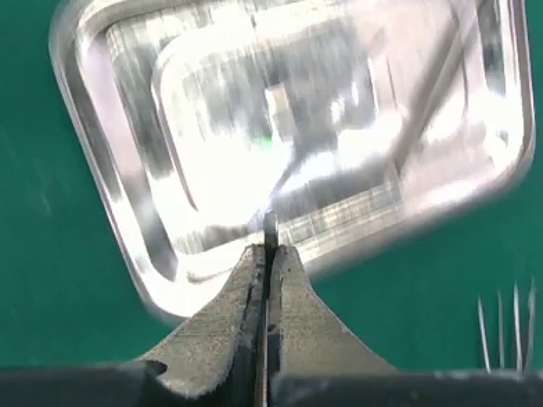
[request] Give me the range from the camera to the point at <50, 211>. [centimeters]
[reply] 24.8
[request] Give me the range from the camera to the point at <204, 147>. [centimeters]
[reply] 26.2
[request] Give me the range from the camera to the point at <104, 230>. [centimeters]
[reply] 25.9
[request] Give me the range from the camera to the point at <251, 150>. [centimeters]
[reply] 27.1
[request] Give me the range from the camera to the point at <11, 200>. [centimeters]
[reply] 24.1
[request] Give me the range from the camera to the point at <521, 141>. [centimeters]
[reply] 33.0
